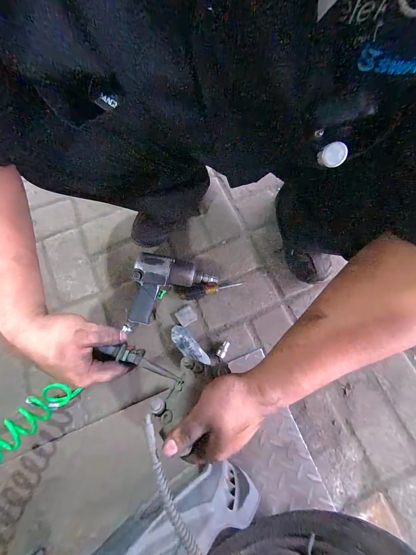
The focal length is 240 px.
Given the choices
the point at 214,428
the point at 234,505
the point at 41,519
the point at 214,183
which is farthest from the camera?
the point at 214,183

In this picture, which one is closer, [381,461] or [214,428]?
[214,428]

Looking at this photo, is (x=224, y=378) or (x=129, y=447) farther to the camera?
(x=129, y=447)

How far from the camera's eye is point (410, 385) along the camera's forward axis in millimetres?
552

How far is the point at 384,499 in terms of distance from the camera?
49.0cm

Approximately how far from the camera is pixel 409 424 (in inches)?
20.90

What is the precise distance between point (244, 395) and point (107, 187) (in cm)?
41.2

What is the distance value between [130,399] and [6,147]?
51.5 cm

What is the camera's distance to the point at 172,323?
599 millimetres

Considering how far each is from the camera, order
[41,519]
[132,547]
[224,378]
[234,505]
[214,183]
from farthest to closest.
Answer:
[214,183], [41,519], [234,505], [132,547], [224,378]

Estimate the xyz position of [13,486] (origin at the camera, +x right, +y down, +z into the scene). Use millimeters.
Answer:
(-401, 430, 487)

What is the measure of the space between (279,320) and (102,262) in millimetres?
495

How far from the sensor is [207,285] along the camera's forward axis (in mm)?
602

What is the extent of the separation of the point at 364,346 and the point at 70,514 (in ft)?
2.12

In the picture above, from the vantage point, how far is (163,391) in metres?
0.55

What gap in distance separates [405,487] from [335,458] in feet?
0.47

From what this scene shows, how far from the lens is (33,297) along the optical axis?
27.7cm

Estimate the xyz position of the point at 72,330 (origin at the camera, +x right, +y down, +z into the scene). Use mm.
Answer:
(-152, 60, 265)

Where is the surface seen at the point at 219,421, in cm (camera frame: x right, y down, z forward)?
(1.1, 14.0, 23.1)

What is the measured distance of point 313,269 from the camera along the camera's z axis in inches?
22.36

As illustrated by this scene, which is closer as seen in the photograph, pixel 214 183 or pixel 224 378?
pixel 224 378

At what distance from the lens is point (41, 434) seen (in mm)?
513

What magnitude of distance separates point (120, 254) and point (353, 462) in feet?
2.45
